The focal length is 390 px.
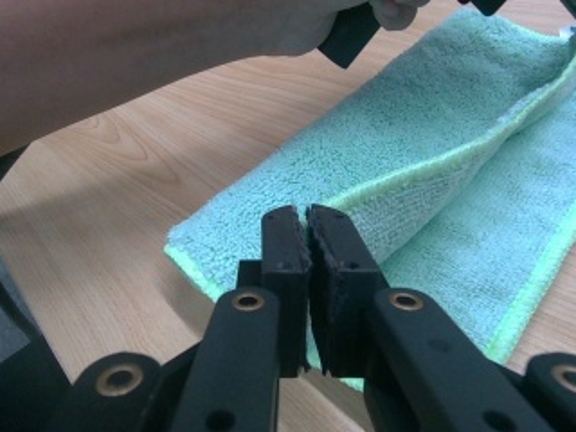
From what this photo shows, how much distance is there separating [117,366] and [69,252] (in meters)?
0.17

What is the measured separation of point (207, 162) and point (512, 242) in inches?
6.45

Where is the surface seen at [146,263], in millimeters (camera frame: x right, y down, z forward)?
(-69, 23, 188)

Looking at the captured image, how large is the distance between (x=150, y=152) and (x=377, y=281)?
0.716ft

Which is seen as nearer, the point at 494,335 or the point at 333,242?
the point at 333,242

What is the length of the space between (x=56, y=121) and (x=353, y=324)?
0.493ft

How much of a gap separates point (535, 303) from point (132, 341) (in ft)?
0.51

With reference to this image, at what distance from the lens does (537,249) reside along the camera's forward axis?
15.8 cm

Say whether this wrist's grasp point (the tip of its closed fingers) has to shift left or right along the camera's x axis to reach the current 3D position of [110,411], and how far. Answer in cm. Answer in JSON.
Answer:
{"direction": "left", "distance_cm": 2.6}

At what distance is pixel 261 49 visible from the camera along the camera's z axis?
0.18 metres

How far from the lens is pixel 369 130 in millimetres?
198

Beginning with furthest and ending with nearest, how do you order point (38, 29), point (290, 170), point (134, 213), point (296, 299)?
point (134, 213) > point (290, 170) > point (38, 29) > point (296, 299)

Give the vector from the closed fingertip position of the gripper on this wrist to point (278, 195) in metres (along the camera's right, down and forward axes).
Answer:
(-0.008, -0.016, 0.063)

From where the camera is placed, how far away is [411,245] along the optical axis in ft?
0.56

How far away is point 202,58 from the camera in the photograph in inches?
6.67

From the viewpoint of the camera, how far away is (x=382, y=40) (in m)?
0.31

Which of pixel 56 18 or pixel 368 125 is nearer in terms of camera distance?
pixel 56 18

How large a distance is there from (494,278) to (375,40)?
0.745ft

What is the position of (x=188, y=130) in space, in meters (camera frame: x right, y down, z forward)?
(-0.069, -0.059, 0.267)

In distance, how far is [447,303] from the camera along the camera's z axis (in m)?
0.15

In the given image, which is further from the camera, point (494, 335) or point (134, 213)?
point (134, 213)

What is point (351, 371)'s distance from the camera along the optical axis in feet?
0.26

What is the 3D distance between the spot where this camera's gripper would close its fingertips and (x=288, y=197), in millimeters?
64

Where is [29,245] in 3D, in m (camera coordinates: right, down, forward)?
(-0.145, 0.017, 0.212)

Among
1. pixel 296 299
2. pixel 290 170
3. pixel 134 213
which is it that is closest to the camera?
pixel 296 299

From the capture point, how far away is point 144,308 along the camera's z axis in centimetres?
16.9

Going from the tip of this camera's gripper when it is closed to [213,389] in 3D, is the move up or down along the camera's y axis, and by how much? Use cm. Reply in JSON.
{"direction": "down", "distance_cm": 1.6}
